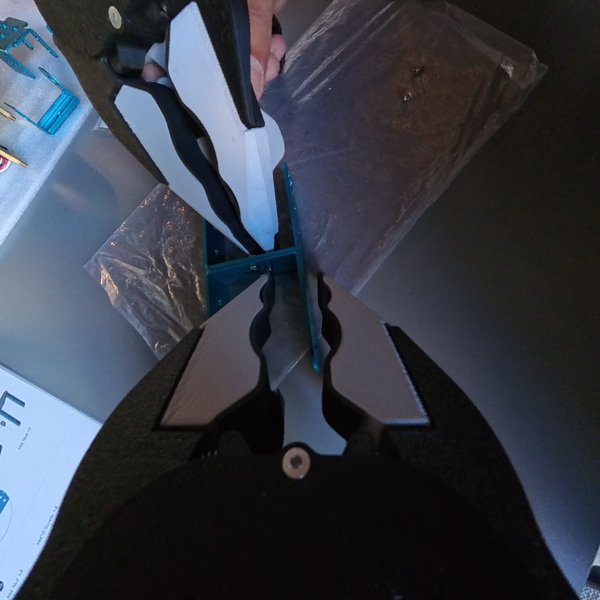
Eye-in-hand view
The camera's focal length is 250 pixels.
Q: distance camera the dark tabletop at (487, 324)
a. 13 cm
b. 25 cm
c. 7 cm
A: a. 13 cm
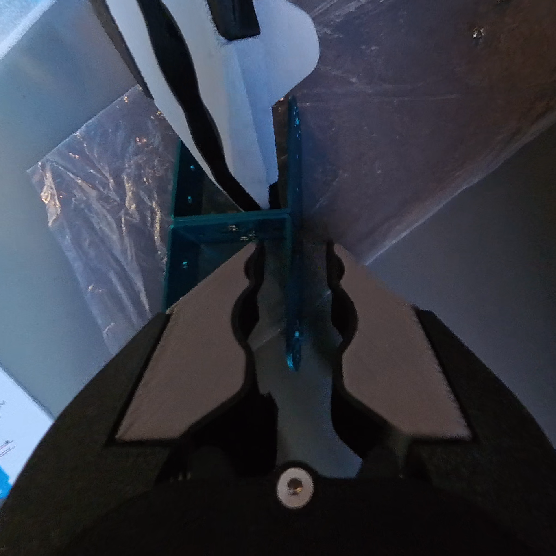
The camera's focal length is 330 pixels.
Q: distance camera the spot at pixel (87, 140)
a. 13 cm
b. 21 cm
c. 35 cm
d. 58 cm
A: b. 21 cm
